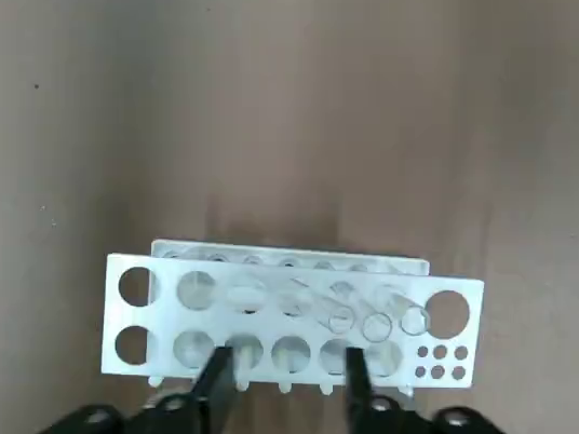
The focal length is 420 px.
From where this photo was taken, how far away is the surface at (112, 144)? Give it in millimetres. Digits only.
327
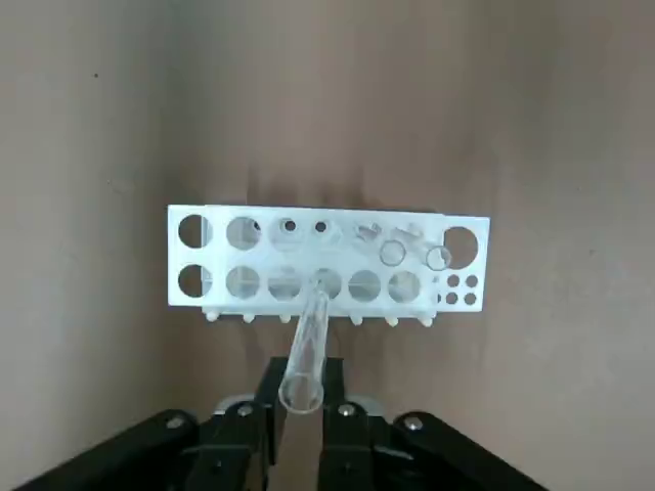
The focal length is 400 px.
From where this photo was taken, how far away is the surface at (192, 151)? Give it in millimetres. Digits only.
350
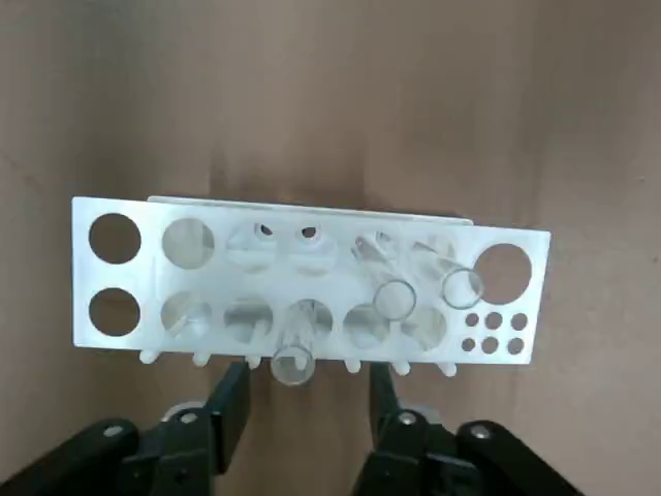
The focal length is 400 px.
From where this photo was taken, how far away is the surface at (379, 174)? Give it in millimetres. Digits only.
275
